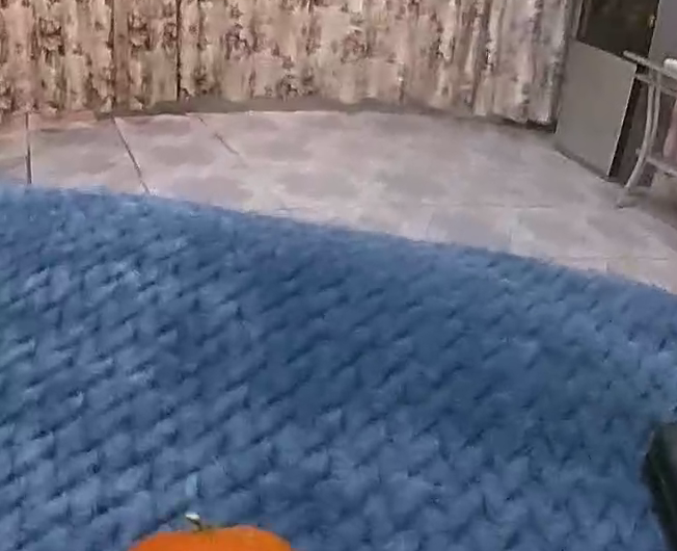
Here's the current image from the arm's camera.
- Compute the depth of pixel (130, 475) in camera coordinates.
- I'd say 6.4 inches.
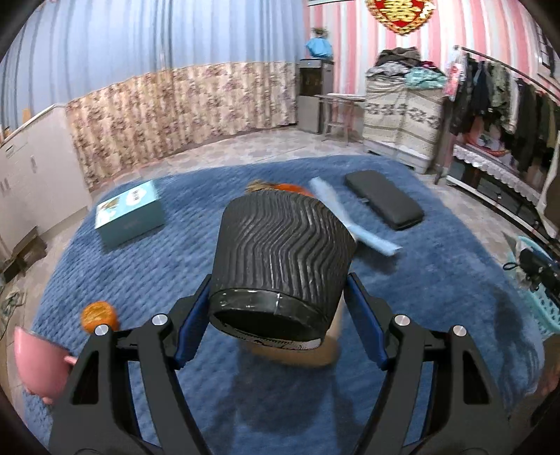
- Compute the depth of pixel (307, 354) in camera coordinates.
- I'd say 6.0 inches.
